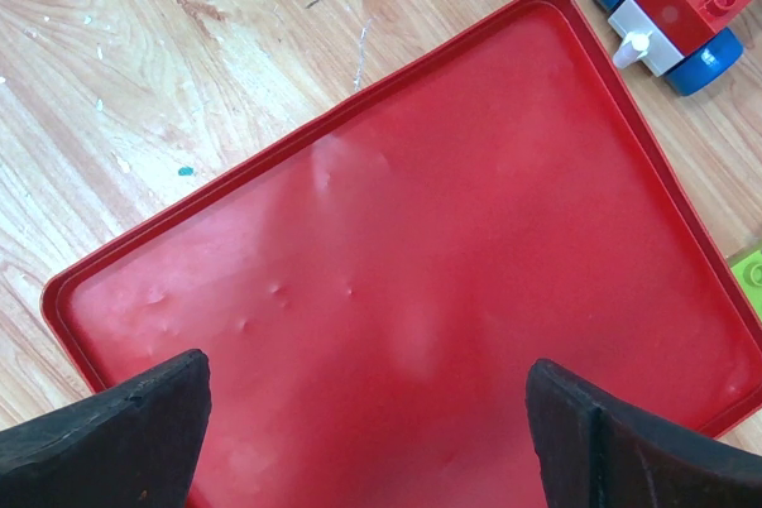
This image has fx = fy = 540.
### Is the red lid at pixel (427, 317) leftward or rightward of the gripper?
Right

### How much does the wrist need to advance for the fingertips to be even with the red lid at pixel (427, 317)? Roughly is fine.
Around 6 cm

